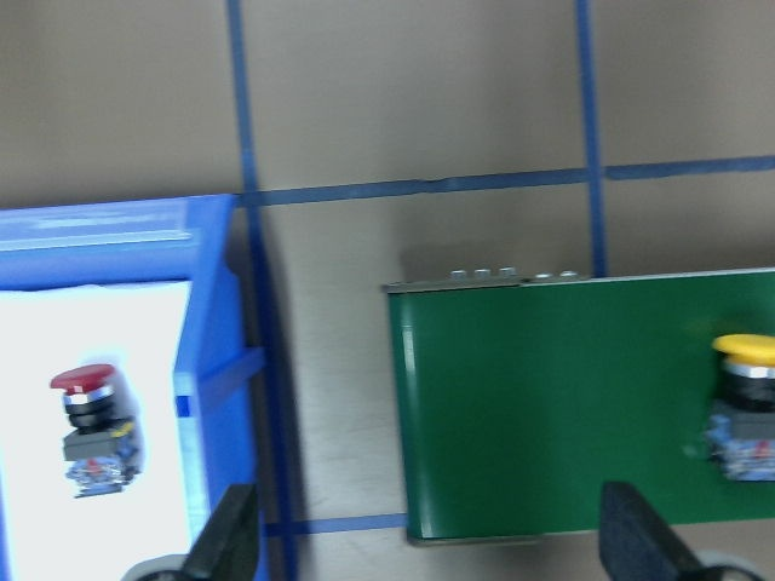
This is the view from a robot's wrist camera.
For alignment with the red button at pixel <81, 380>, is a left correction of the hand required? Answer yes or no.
Yes
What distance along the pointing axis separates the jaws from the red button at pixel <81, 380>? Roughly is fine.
0.18 m
